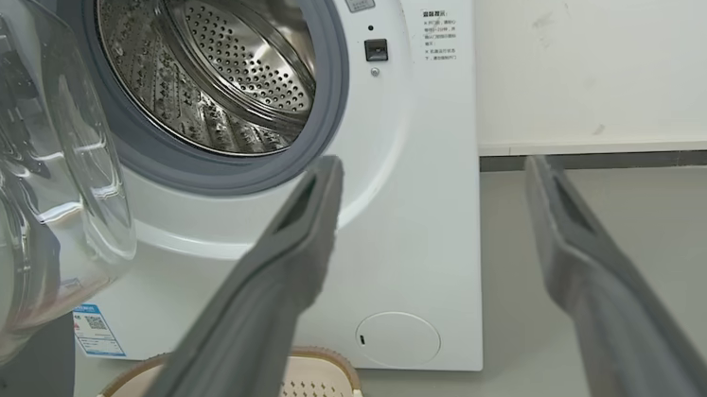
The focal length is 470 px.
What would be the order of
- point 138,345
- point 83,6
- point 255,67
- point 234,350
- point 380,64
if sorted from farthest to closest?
1. point 255,67
2. point 138,345
3. point 83,6
4. point 380,64
5. point 234,350

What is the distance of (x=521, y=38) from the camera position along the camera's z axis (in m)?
0.962

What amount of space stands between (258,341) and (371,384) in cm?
68.8

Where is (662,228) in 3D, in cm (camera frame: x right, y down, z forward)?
(61.9, 6.5, 87.5)

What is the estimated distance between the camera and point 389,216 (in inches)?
21.48

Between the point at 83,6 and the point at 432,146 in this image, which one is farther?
the point at 83,6

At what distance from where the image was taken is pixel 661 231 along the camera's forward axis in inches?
34.33

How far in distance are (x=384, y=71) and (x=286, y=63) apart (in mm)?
468

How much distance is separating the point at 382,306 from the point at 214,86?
1.800ft

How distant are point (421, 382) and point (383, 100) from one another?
0.437m

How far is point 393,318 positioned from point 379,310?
2.2cm

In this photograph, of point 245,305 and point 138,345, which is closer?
point 245,305

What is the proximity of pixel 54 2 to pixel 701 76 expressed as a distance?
1153 millimetres

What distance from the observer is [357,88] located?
19.20 inches

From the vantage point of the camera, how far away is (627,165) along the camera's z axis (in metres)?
1.056

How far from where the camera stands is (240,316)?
8.0cm

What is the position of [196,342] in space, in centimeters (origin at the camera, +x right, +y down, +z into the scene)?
(-2.3, 2.1, 7.5)

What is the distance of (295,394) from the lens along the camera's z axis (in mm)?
627

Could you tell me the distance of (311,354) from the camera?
59.0 cm

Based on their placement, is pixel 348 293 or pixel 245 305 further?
pixel 348 293

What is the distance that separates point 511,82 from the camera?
101.8 centimetres

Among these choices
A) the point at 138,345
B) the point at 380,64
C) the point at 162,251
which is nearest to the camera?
the point at 380,64

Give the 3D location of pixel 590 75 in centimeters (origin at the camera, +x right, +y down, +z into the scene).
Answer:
(52.5, -27.4, 96.5)
